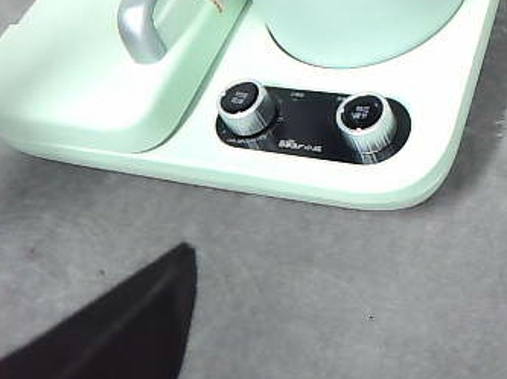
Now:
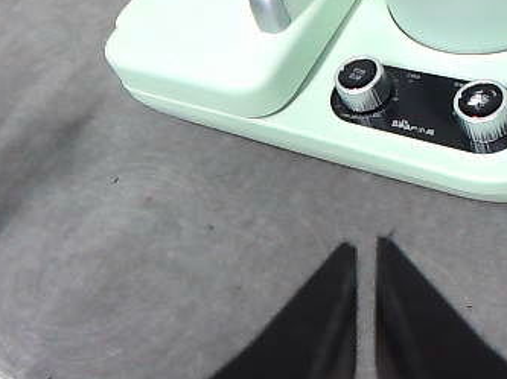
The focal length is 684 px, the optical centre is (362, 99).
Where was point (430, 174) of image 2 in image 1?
[320, 190]
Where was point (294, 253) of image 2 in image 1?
hidden
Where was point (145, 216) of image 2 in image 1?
[30, 269]
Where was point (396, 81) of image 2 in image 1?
[280, 101]
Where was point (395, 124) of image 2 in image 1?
[282, 144]
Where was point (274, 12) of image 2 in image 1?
[148, 42]
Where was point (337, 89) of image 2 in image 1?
[220, 115]
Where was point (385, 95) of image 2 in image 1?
[270, 116]
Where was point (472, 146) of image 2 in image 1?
[359, 158]
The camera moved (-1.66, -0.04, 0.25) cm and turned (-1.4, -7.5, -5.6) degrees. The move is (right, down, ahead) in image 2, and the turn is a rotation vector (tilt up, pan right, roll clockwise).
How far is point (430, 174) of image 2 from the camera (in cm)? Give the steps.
In image 1: (320, 190)
Lens distortion: small
With the camera's turn undone = (320, 190) rotated by (1.4, 7.5, 5.6) degrees = (402, 173)
Parallax in x = 402 - 430 = -28 px
Pixels from centre = 402 - 362 = 40 px
Depth = (focal length * move right - pixels from centre * move ahead) / parallax = (684 * (-1.66) - 40 * 0.25) / (-28) = (-1135.44 - 10) / (-28) = -1145.44 / (-28) = 40.9 cm
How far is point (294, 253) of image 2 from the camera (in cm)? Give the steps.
In image 1: hidden, so can't triangulate
Depth by eye ≈ 46.2 cm
